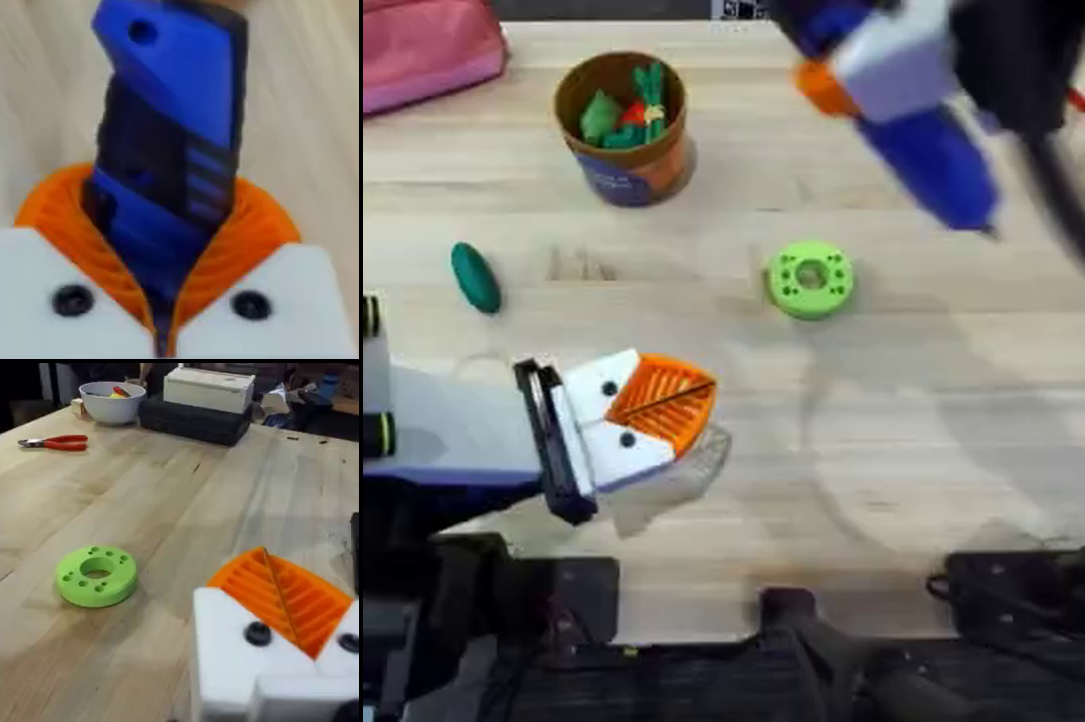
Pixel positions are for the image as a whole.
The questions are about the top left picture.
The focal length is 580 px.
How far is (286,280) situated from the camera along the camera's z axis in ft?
0.44

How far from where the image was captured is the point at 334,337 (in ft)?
0.39

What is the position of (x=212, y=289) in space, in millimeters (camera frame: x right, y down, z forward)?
(8, 26, 137)

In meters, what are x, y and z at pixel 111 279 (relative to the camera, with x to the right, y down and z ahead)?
(-0.016, 0.023, 0.136)

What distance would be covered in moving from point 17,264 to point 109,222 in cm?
3.7

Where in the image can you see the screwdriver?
[170,130]

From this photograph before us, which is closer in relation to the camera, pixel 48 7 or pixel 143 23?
pixel 143 23

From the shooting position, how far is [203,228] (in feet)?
0.54

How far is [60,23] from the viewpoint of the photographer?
0.49 m

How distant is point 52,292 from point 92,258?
0.68 inches

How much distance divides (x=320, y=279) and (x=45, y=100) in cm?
38.7

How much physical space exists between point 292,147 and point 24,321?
45.9 centimetres

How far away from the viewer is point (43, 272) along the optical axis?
13.0cm

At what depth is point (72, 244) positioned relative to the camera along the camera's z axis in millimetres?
143

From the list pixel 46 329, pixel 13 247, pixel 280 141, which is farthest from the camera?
pixel 280 141

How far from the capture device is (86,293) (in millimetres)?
126

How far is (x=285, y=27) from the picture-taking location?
0.56 meters

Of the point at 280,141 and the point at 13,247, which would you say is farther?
the point at 280,141
